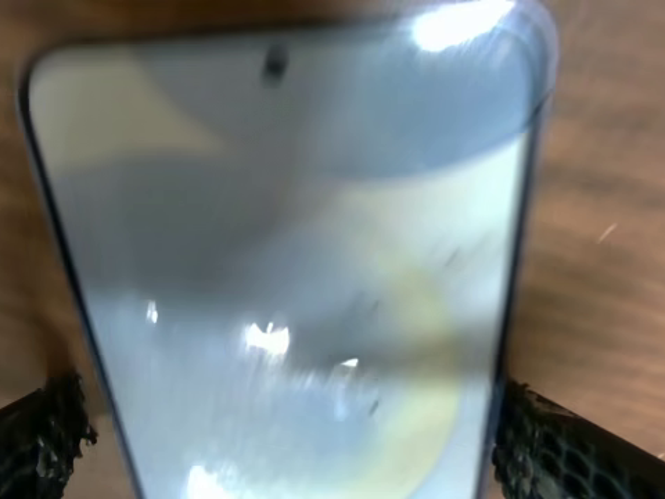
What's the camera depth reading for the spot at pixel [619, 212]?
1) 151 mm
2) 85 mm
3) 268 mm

2

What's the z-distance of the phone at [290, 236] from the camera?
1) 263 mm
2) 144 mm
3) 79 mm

3

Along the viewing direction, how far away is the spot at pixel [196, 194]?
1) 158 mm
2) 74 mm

2

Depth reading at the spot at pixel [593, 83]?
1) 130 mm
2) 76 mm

2

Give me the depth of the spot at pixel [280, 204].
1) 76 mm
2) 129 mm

1

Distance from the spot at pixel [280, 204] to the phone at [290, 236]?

6 mm

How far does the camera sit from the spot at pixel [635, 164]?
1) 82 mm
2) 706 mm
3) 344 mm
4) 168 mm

1

